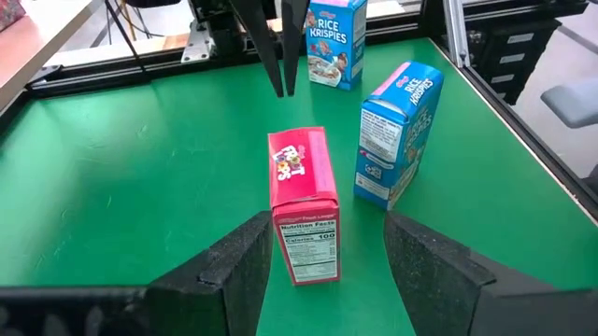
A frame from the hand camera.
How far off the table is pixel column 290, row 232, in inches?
3.9in.
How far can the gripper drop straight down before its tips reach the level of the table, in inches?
6.9in.
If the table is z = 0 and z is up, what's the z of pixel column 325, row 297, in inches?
0.0in.
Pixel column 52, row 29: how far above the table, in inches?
5.8in.
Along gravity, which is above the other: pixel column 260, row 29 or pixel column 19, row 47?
Pixel column 260, row 29.
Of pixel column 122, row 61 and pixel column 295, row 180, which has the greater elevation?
Pixel column 295, row 180.
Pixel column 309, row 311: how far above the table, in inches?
0.0in.
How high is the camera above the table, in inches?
10.7in.
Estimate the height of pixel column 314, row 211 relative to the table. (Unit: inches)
4.7in.
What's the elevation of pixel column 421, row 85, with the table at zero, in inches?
5.0in.
